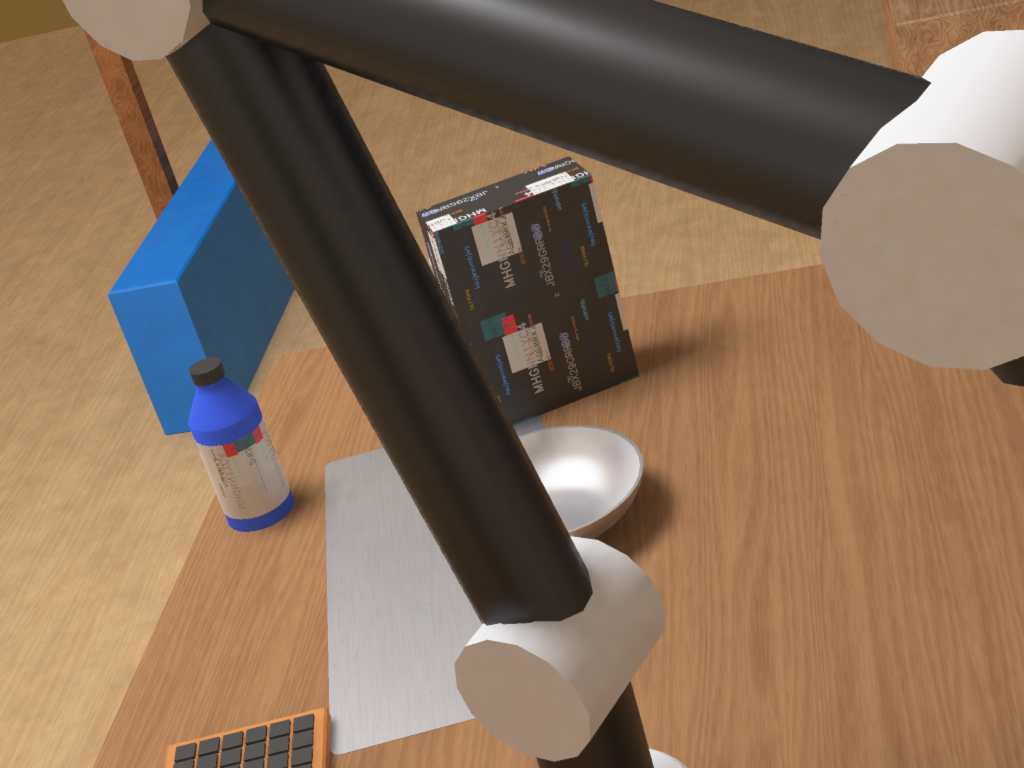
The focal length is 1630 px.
Query: For the log: distance between the box located at <533, 287> and the bottle located at <237, 450>? Round it.
Result: Roughly 32 cm.
Query: Where along the depth axis is the point at <228, 491>, counting from the camera? Round it.
Result: It's 152 cm away.
Query: Give me the range from the camera to the box located at <533, 287>. Round it.
Result: Estimated at 154 cm.
Query: how far between the point at <602, 457> and the point at <343, 273>
Round it.
Result: roughly 62 cm
Query: Quick one: depth of the bottle located at <237, 450>? Round it.
Result: About 150 cm from the camera.
Query: How far does the camera sit from the point at <602, 457>? Round it.
Result: It's about 146 cm away.
Query: Depth difference? the point at <184, 391> vs. the point at <565, 403>. Round it.
Result: Roughly 144 cm.
Query: what depth is the point at <343, 273> at
Round it.
Result: I'd say 88 cm.
